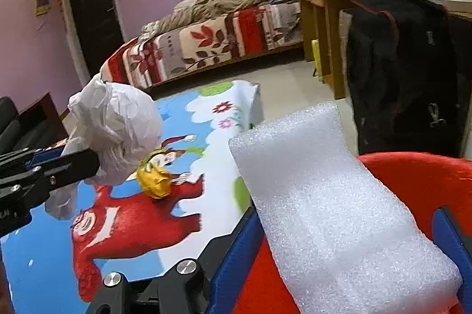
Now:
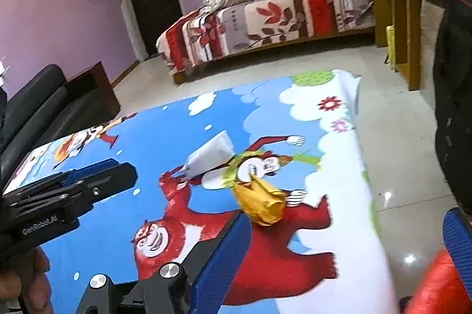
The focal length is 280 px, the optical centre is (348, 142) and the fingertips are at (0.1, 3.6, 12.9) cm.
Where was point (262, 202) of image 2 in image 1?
[153, 179]
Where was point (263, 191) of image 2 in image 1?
[156, 172]
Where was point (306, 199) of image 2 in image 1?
[189, 178]
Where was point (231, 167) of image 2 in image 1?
[143, 163]
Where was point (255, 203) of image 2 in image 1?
[149, 181]
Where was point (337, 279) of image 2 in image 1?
[200, 232]
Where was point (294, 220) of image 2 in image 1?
[178, 194]
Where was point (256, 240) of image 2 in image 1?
[151, 210]
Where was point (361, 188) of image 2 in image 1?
[230, 168]
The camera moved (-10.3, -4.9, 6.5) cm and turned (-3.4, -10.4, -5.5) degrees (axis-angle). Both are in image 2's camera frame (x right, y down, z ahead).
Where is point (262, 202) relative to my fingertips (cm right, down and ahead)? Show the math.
Same point in image 1: (153, 179)
Lens distortion: large, but it mostly cancels out here
Without the rotation = (153, 179) rotated by (3.4, 10.4, 5.5) degrees = (220, 145)
Shift in y = 145 − 202 = -57 px
Pixels from centre = 145 − 142 = 3 px
Depth = (focal length × move down − pixels from centre × move ahead) / shift = (280 × (-4.9) − 3 × 6.5) / (-57) = (-1372 − 19.5) / (-57) = -1391.5 / (-57) = 24.4 cm
Right of the camera ≈ -7.9 cm
Down from the camera ≈ 5.5 cm
From the fingertips = (right, down, depth) − fingertips = (-7.9, 5.5, 24.4) − (0.1, 3.6, 12.9) = (-8.0, 1.9, 11.5) cm
Between the fingers? no
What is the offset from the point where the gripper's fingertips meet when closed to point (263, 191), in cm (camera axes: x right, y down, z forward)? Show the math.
Same point in image 1: (156, 172)
Lens distortion: large, but it mostly cancels out here
Without the rotation = (156, 172) rotated by (3.4, 10.4, 5.5) degrees = (222, 139)
Shift in y = 139 − 191 = -52 px
Pixels from centre = 139 − 142 = -3 px
Depth = (focal length × move down − pixels from centre × move ahead) / shift = (280 × (-4.9) − (-3) × 6.5) / (-52) = (-1372 − (-19.5)) / (-52) = -1352.5 / (-52) = 26.0 cm
Right of the camera ≈ -8.3 cm
Down from the camera ≈ 4.8 cm
From the fingertips = (right, down, depth) − fingertips = (-8.3, 4.8, 26.0) − (0.1, 3.6, 12.9) = (-8.4, 1.2, 13.1) cm
Between the fingers? no
